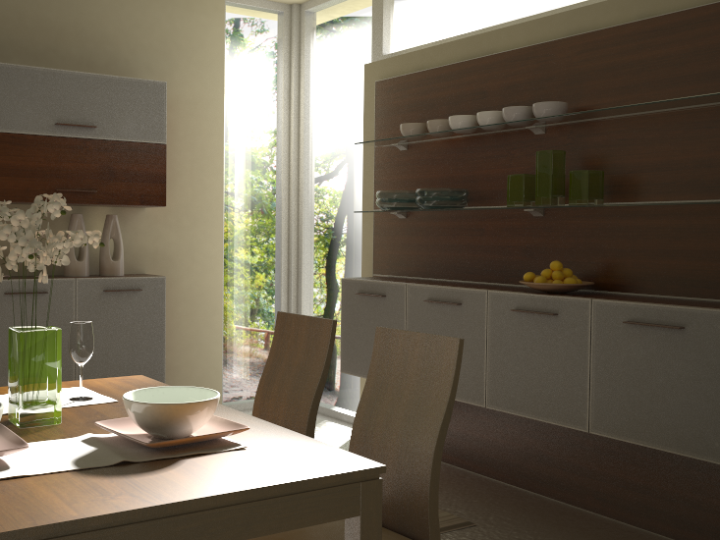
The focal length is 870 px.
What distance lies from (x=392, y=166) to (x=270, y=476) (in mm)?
3707

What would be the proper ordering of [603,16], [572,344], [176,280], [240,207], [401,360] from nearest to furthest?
[401,360] → [572,344] → [603,16] → [176,280] → [240,207]

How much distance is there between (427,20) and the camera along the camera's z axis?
17.4 feet

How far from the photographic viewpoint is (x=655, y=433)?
346cm

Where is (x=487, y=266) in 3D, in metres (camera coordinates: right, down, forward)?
(0.68, -0.02, 4.68)

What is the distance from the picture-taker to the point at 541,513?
413cm

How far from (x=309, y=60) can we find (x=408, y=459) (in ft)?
14.8

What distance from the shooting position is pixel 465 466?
4.85 metres

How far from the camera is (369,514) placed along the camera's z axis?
1897 mm

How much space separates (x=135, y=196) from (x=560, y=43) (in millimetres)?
2673

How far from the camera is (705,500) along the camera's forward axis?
3.67 meters

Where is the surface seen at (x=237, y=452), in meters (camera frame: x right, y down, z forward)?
(-0.28, 0.42, 2.00)

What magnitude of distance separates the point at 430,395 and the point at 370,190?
130 inches

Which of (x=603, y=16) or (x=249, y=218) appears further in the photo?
(x=249, y=218)

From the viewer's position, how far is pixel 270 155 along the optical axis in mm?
6407

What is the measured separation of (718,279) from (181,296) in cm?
353

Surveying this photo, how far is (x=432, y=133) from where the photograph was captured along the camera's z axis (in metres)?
4.63

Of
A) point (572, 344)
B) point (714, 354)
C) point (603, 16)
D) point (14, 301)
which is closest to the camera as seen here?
point (714, 354)

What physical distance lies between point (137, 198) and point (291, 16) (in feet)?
6.60

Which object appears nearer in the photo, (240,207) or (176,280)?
(176,280)

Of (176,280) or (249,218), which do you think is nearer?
(176,280)

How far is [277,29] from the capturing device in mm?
6399

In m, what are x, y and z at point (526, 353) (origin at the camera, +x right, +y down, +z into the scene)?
(0.76, 0.38, 4.00)
